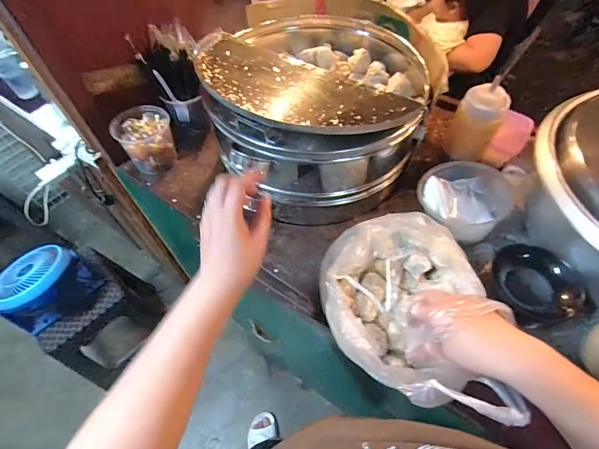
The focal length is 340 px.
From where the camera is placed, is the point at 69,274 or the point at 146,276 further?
the point at 146,276

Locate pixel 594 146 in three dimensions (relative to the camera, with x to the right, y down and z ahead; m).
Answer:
(0.408, -0.108, 0.475)

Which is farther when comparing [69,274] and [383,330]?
[69,274]

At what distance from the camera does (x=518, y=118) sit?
2.304 feet

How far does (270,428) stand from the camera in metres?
1.277

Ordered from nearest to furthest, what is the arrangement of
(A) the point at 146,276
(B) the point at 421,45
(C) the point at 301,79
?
(C) the point at 301,79 < (B) the point at 421,45 < (A) the point at 146,276

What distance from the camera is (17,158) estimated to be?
5.384 feet

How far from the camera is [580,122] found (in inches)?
20.30

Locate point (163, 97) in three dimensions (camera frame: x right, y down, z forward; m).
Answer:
(-0.300, -0.281, 0.745)

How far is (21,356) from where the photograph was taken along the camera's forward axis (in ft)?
4.764

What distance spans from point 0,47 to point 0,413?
4.489ft

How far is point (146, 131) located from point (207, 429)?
1.111 meters

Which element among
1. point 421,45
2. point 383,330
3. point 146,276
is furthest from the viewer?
point 146,276

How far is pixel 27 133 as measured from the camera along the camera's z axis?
4.095 feet

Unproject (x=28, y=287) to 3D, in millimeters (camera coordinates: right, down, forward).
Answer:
(-757, 176, 939)

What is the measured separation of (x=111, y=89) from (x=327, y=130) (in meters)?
0.489

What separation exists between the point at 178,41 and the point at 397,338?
0.707 m

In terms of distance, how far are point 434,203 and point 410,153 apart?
0.111 m

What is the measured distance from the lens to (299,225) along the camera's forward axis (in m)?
0.650

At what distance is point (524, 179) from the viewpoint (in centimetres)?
67.7

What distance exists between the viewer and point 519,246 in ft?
1.726

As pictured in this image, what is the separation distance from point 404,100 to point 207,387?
1.262m
